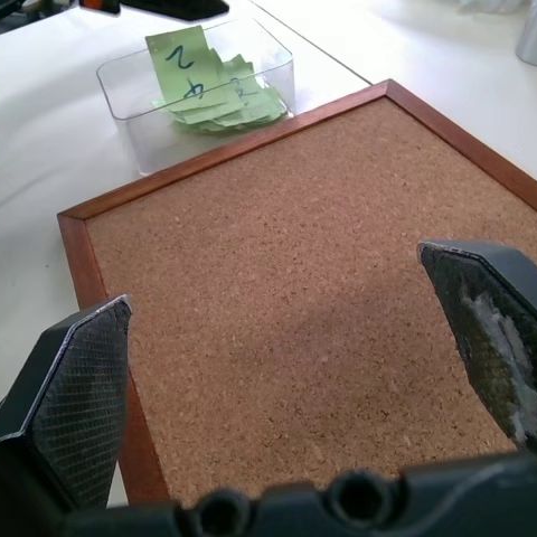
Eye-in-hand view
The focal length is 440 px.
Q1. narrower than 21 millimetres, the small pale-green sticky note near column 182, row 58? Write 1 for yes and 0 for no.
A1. 0

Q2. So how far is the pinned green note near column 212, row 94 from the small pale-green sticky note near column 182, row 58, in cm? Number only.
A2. 4

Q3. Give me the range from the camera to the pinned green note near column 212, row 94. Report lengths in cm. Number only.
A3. 37

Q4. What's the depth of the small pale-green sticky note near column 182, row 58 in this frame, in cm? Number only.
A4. 35

